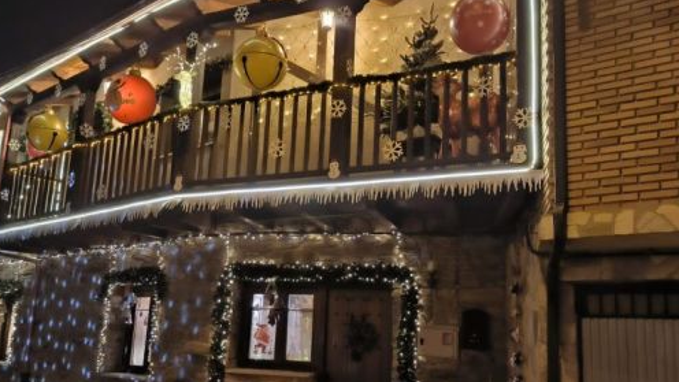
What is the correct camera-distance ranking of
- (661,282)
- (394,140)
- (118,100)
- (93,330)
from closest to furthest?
(661,282) < (394,140) < (118,100) < (93,330)

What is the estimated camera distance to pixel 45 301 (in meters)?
12.5

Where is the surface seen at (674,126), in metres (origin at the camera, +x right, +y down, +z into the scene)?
(2.85, -0.55, 5.60)

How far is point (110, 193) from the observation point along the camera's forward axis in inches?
388

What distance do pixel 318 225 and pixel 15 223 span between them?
21.2 ft

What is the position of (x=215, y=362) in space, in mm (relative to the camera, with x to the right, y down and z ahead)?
(-1779, 2455, 9134)

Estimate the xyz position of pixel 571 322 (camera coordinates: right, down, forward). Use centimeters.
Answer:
(203, 115, 568)

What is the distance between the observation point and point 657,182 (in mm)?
5542

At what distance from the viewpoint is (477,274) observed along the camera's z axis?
8.20 m

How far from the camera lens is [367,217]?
814 cm

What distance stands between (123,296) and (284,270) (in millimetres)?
3621

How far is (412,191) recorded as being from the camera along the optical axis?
695 centimetres

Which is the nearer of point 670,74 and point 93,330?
point 670,74

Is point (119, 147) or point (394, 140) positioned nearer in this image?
point (394, 140)

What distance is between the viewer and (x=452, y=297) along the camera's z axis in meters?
8.24

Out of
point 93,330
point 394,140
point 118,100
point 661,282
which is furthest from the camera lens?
point 93,330

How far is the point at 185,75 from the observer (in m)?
11.2

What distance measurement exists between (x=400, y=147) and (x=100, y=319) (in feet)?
21.8

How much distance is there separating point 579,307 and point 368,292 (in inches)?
145

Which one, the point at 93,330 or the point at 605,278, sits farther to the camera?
the point at 93,330

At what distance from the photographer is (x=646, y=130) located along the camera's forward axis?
18.7 feet

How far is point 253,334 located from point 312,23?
506cm

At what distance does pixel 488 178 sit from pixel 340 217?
2.25m
